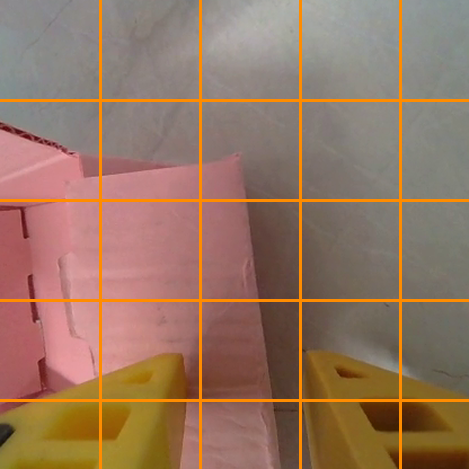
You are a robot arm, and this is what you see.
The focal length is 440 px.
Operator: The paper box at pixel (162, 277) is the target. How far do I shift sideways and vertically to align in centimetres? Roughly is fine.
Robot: 2 left and 2 up
